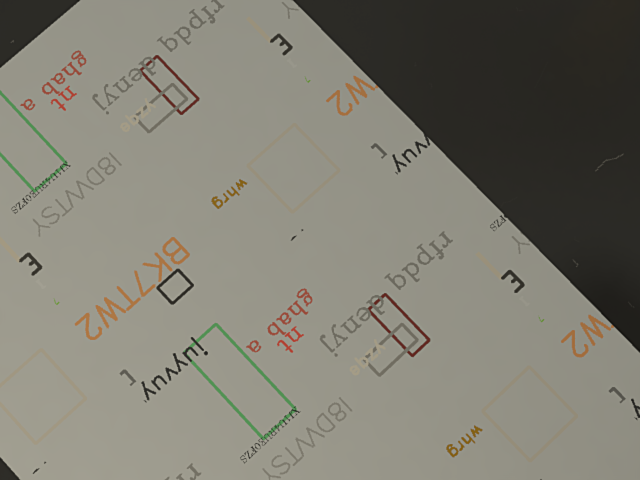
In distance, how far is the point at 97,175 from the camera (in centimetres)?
64.9

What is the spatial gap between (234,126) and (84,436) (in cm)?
13.8

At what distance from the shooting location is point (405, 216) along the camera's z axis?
2.123 ft

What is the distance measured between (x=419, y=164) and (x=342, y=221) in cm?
3.9

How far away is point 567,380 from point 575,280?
40 millimetres

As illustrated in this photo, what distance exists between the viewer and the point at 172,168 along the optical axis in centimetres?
65.0

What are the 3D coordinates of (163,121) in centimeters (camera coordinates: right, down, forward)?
(-6.3, -4.8, 65.5)

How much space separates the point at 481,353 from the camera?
0.635 meters

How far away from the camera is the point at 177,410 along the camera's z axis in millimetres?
628

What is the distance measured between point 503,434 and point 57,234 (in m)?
0.193

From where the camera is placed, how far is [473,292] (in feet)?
2.102

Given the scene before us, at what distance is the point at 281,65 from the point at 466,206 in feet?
0.312

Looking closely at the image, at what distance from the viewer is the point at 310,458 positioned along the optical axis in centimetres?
62.5

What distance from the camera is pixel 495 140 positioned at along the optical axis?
0.655 meters

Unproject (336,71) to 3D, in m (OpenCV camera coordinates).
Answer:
(0.007, -0.069, 0.660)

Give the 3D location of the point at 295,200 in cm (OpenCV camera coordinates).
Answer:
(-1.0, -1.6, 64.8)

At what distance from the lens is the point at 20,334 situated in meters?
0.634

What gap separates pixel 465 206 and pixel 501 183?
1.8cm
